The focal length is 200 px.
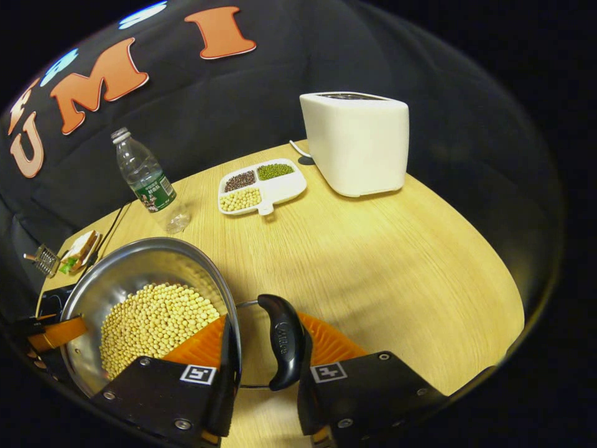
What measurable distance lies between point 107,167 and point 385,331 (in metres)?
0.79

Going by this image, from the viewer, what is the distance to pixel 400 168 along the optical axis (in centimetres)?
25.7

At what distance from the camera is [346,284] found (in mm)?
201

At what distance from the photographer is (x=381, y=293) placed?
0.608ft

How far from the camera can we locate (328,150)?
0.26m

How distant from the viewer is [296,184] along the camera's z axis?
32.8cm

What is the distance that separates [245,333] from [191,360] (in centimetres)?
11.1

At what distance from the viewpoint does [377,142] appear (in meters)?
0.22

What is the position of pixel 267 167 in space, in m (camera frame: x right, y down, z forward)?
(-0.061, -0.131, 0.390)

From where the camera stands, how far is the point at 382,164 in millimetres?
248

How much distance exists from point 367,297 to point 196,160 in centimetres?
58.3

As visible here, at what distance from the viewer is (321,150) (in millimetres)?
298

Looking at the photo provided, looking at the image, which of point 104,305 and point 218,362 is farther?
point 104,305

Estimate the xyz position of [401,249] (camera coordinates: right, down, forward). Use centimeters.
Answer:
(12.9, 3.4, 22.1)

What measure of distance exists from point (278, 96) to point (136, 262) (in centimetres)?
58.7

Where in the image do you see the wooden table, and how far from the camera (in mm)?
(390, 273), 201 mm

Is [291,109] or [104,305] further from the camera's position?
[291,109]

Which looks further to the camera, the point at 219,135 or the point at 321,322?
the point at 219,135
